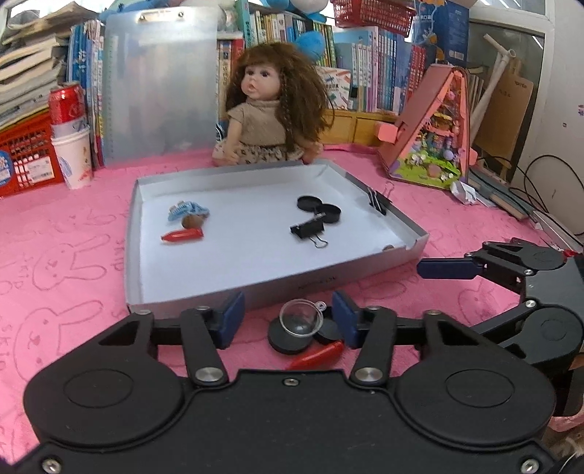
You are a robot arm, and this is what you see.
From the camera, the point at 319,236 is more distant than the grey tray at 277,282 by 0.106 m.
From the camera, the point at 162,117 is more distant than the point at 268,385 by 0.385 m.
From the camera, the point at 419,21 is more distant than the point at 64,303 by 0.386 m.
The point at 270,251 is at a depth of 0.280 m.
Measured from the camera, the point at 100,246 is 0.254 m away.
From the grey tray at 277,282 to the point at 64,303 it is 0.204 m.
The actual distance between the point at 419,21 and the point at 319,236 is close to 0.768 m.
